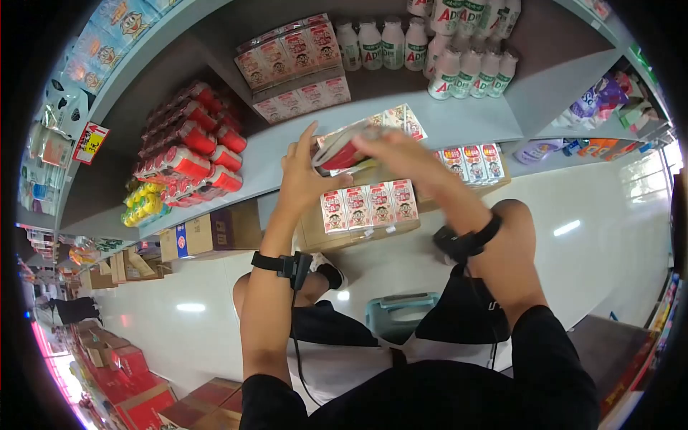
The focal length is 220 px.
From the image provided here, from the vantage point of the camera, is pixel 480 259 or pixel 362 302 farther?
pixel 362 302

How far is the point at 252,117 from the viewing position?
1.456 feet

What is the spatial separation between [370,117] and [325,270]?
59.5 centimetres

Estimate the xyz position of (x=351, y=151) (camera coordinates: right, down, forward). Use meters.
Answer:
(-0.002, -0.103, 0.299)

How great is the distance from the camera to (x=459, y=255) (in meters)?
0.333

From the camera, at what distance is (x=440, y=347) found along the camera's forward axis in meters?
0.379

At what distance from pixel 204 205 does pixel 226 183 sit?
0.482ft

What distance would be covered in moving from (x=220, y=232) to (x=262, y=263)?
39.9cm

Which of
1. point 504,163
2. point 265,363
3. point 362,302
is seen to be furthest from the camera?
point 362,302

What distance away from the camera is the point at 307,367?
0.369 meters

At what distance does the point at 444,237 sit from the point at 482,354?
0.279m

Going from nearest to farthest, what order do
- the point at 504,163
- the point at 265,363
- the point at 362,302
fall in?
the point at 265,363 < the point at 504,163 < the point at 362,302

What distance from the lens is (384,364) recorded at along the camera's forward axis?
39.0 centimetres

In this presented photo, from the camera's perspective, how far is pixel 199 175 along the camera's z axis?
1.123ft

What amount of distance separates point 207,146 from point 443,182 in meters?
0.407

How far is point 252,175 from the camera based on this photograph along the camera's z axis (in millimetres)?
456

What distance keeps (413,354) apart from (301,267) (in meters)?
0.301

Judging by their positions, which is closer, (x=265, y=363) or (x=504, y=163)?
(x=265, y=363)

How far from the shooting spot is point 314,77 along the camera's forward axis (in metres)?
0.352

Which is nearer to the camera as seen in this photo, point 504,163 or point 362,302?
point 504,163

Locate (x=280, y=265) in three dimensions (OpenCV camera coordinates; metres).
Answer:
(-0.115, 0.065, 0.334)

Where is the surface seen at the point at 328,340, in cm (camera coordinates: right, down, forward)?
(-5.1, 23.7, 40.2)

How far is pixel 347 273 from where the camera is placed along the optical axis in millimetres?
909
